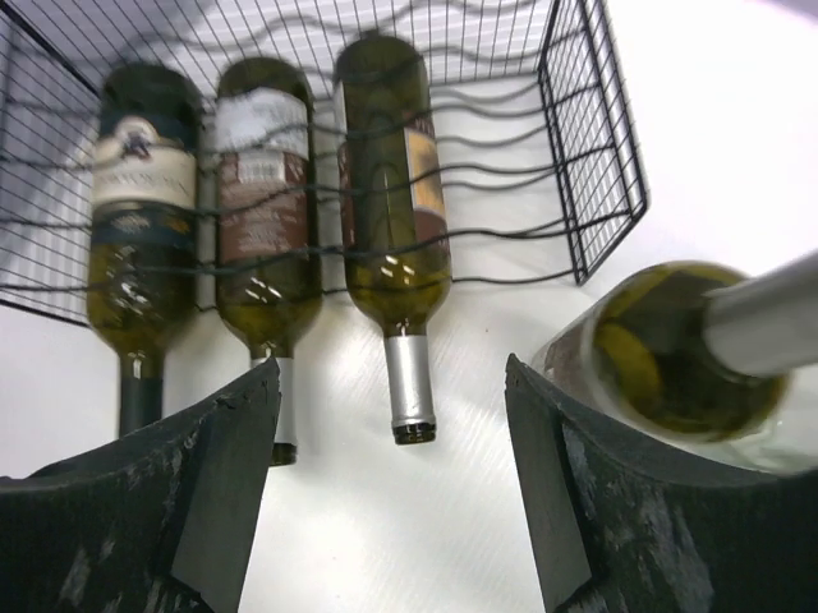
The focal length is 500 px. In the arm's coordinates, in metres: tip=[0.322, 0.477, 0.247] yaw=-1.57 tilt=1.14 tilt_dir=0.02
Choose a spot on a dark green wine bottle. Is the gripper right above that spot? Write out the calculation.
Dark green wine bottle: pixel (269, 300)
Where the gripper would land: (419, 414)
Gap right in the image ≈ -0.097 m
Gap up in the image ≈ 0.073 m
Image right, in the arm's axes = (cos(yaw), sin(yaw)) = (cos(-1.57), sin(-1.57)) = (0.001, -1.000)
Image up, in the arm's axes = (-sin(yaw), cos(yaw)) = (1.000, 0.001)
Move = gap right × image right + gap up × image up = -0.097 × (0.001, -1.000) + 0.073 × (1.000, 0.001) = (0.073, 0.097) m
Target = tip + move = (0.322, 0.477) + (0.073, 0.097) = (0.395, 0.574) m
Length of the move = √(0.073² + 0.097²) = 0.121 m
Lined up (within 0.02 m)? 0.121 ≥ 0.02, so no
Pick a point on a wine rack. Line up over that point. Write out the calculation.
Wine rack: pixel (543, 51)
Where the gripper would land: (419, 414)
Gap right in the image ≈ 0.107 m
Gap up in the image ≈ 0.293 m
Image right, in the arm's axes = (cos(yaw), sin(yaw)) = (cos(-1.57), sin(-1.57)) = (0.001, -1.000)
Image up, in the arm's axes = (-sin(yaw), cos(yaw)) = (1.000, 0.001)
Move = gap right × image right + gap up × image up = 0.107 × (0.001, -1.000) + 0.293 × (1.000, 0.001) = (0.293, -0.107) m
Target = tip + move = (0.322, 0.477) + (0.293, -0.107) = (0.615, 0.370) m
Length of the move = √(0.293² + (-0.107)²) = 0.312 m
Lined up before moving (within 0.02 m)? 0.312 ≥ 0.02, so no
